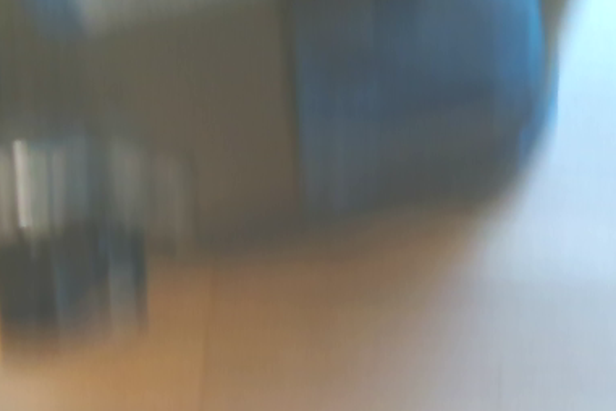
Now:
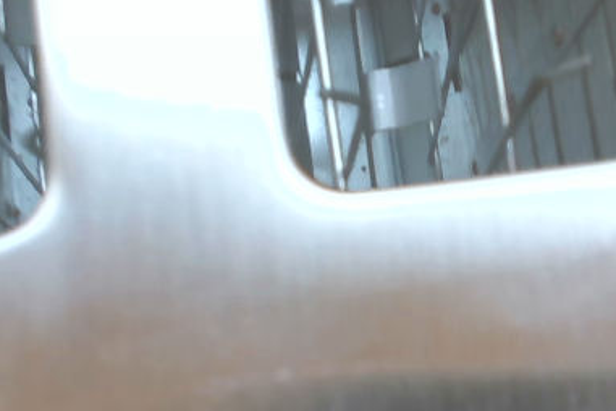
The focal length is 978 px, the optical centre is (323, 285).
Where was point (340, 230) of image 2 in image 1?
out of view
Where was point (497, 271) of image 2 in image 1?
out of view
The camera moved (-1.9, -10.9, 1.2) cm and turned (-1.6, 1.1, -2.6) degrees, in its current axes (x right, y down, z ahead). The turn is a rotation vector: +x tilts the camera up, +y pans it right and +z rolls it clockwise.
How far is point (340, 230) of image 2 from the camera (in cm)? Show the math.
Match in image 1: out of view, so can't triangulate
Estimated depth ≈ 7.6 cm
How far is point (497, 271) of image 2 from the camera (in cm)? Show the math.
Match in image 1: out of view, so can't triangulate
Estimated depth ≈ 7.6 cm
